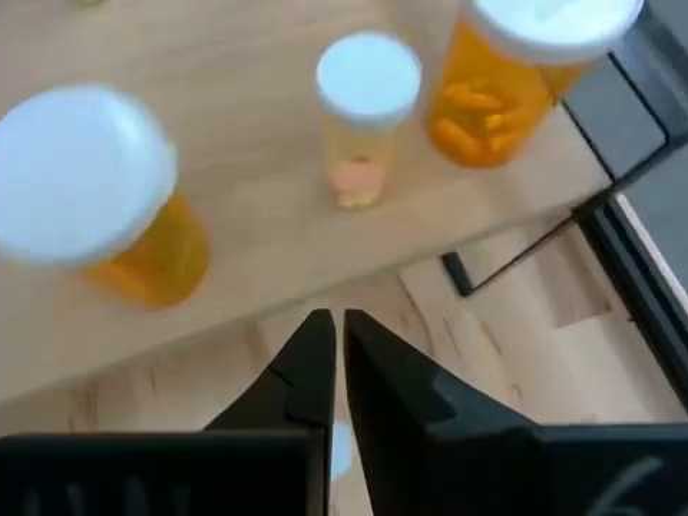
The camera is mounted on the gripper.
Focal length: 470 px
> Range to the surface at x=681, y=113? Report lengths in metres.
The range from the camera to the surface at x=681, y=113 is 0.151 m.
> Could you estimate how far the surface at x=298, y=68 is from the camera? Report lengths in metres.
The surface at x=298, y=68 has a depth from the camera of 0.193 m.
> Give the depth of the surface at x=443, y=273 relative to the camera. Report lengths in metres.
Looking through the camera, the surface at x=443, y=273 is about 0.318 m away.
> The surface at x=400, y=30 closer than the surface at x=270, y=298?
no
